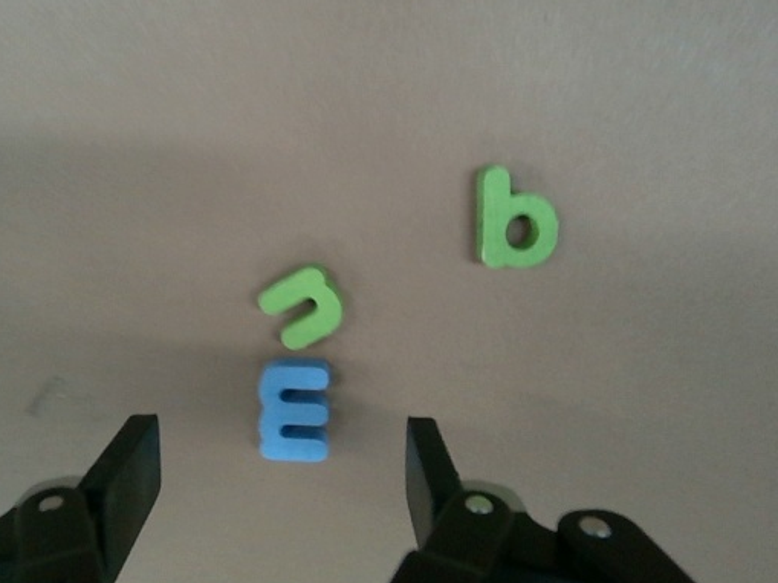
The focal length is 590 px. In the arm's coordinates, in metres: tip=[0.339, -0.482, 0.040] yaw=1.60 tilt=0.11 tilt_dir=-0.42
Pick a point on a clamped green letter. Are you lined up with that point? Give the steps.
Clamped green letter: pixel (499, 205)
Going straight down, the gripper lands at: (292, 402)
Offset right in the picture ≈ 0.067 m
Offset up in the picture ≈ 0.065 m
Picture right, in the arm's axes = (cos(yaw), sin(yaw)) = (cos(1.60), sin(1.60)) = (-0.029, 1.000)
Picture up, in the arm's axes = (-sin(yaw), cos(yaw)) = (-1.000, -0.029)
Move = offset right · picture right + offset up · picture up = 0.067 · (-0.029, 1.000) + 0.065 · (-1.000, -0.029) = (-0.067, 0.065) m
Goal = tip + move = (0.339, -0.482) + (-0.067, 0.065) = (0.272, -0.417) m
Distance to move = √((-0.067)² + 0.065²) = 0.093 m
Lined up (within 0.02 m)? 0.093 ≥ 0.02, so no
